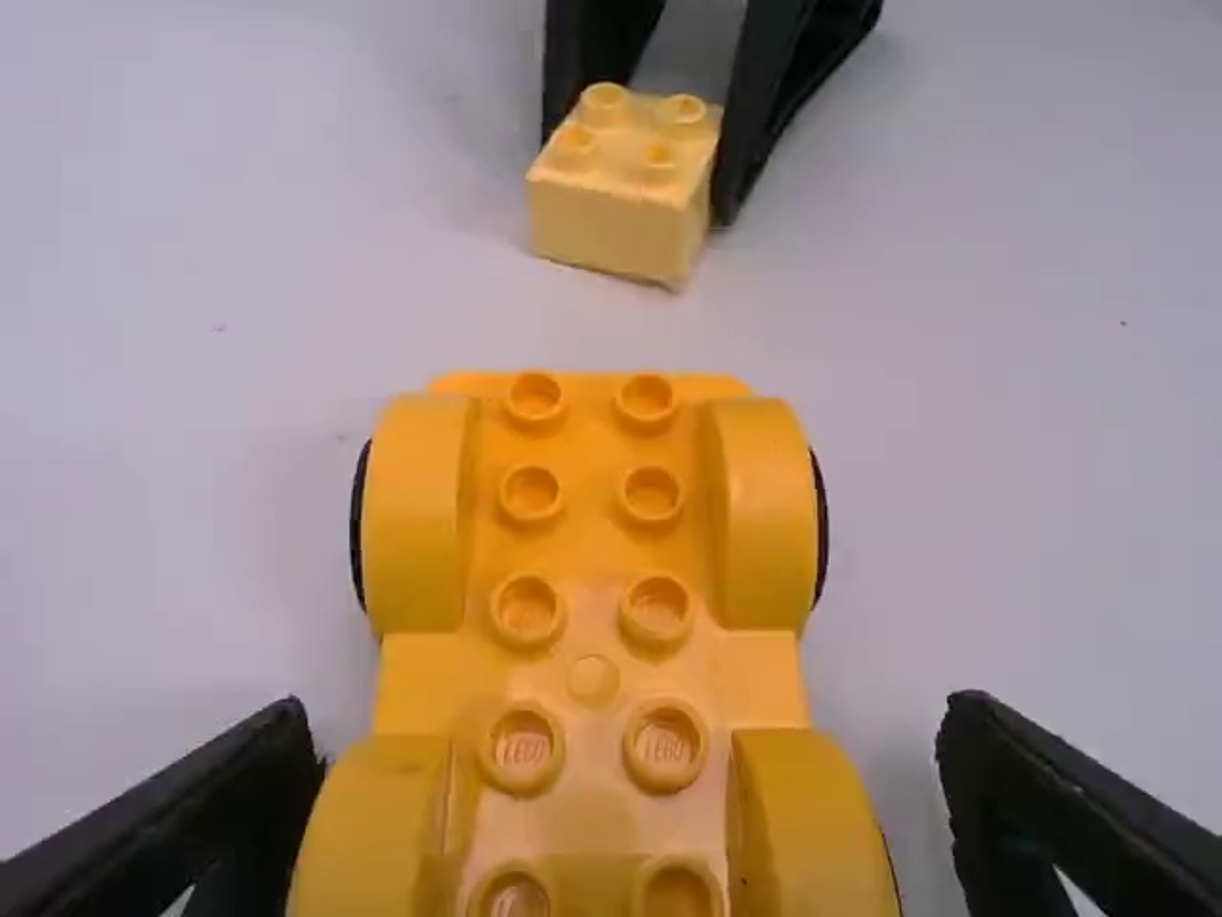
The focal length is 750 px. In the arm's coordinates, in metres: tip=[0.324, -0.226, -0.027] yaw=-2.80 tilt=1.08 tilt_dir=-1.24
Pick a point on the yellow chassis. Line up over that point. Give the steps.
Yellow chassis: at (594, 612)
Going straight down, the gripper lands at: (631, 736)
Error right in the image ≈ -0.005 m
Error up in the image ≈ 0.011 m
Image right, in the arm's axes = (cos(yaw), sin(yaw)) = (cos(-2.80), sin(-2.80)) = (-0.942, -0.335)
Image up, in the arm's axes = (-sin(yaw), cos(yaw)) = (0.335, -0.942)
Move = error right × image right + error up × image up = -0.005 × (-0.942, -0.335) + 0.011 × (0.335, -0.942) = (0.008, -0.009) m
New position = tip + move = (0.324, -0.226) + (0.008, -0.009) = (0.332, -0.235) m
Distance to move = √(0.008² + (-0.009)²) = 0.012 m
Lined up before moving (within 0.02 m)? 0.012 < 0.02, so yes
